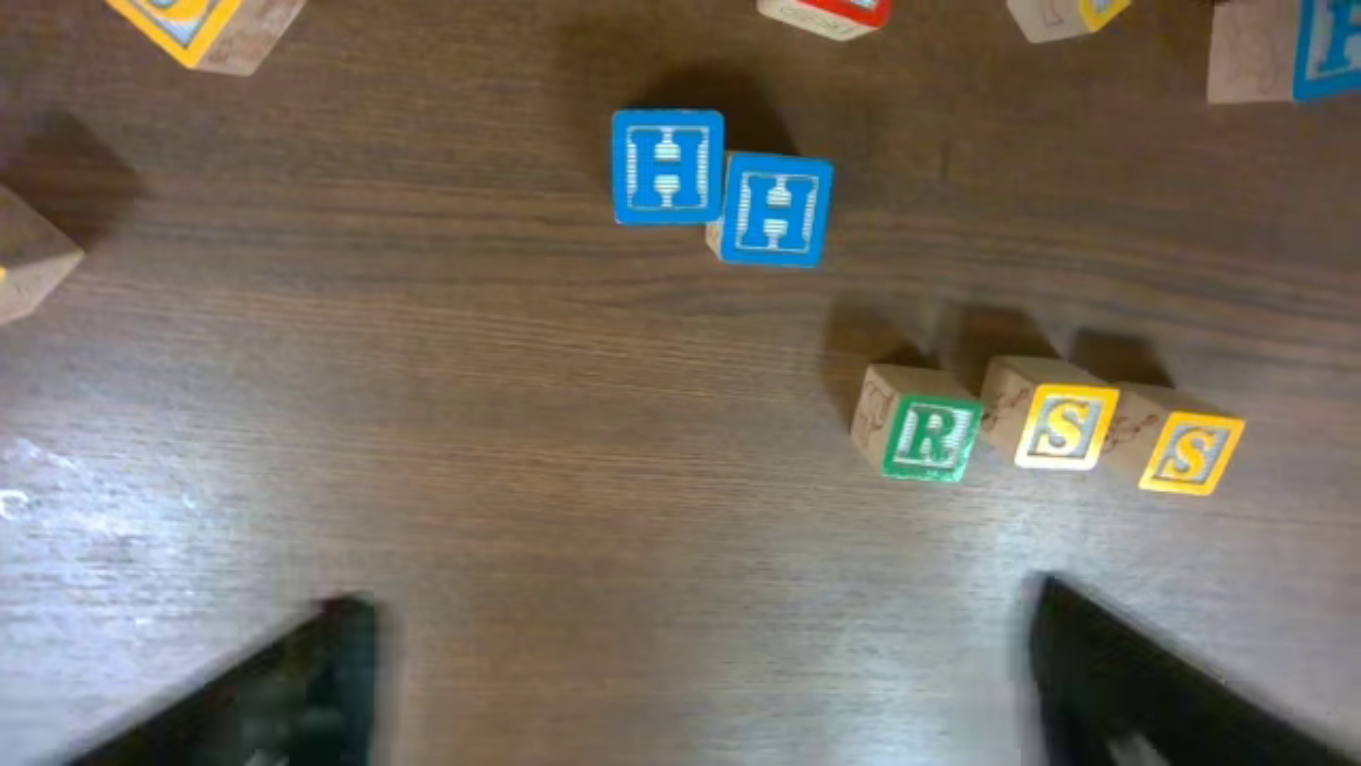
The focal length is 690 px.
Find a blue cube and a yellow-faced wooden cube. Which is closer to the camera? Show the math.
Blue cube: at (668, 139), depth ≈ 18.9 cm
Yellow-faced wooden cube: at (1174, 437), depth ≈ 24.0 cm
Compare the depths: 18.9 < 24.0
Answer: blue cube
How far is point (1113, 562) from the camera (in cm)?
29.6
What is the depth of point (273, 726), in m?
0.069
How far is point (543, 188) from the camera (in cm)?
21.9
